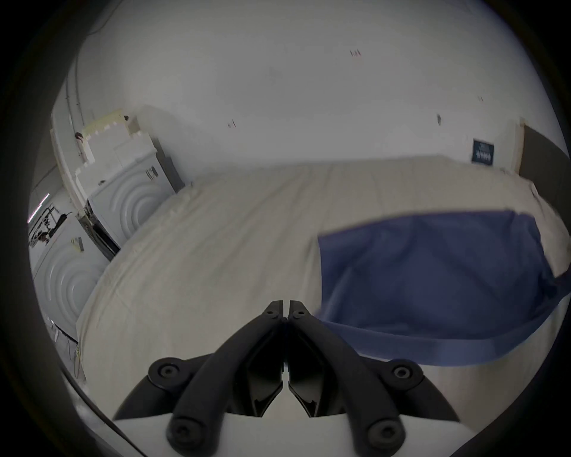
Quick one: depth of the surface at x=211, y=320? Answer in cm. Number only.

22.4

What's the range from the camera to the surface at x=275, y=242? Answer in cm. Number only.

33.2

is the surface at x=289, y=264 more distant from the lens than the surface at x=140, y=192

No.

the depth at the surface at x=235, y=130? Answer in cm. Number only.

74.8

